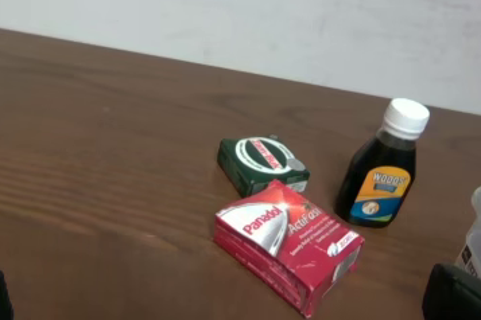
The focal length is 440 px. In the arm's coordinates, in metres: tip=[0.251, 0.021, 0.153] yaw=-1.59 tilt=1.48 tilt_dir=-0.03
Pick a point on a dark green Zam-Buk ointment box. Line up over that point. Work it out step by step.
Dark green Zam-Buk ointment box: pixel (259, 162)
Where the gripper would land: below the picture
Error right in the picture ≈ 0.069 m
Error up in the picture ≈ 0.255 m
Picture right, in the arm's axes = (cos(yaw), sin(yaw)) = (cos(-1.59), sin(-1.59)) = (-0.019, -1.000)
Picture up, in the arm's axes = (-sin(yaw), cos(yaw)) = (1.000, -0.019)
Move = error right · picture right + error up · picture up = 0.069 · (-0.019, -1.000) + 0.255 · (1.000, -0.019) = (0.254, -0.074) m
New position = tip + move = (0.251, 0.021) + (0.254, -0.074) = (0.505, -0.053) m
Distance to move = √(0.254² + (-0.074)²) = 0.265 m
Lined up already (within 0.02 m)? 0.265 ≥ 0.02, so no
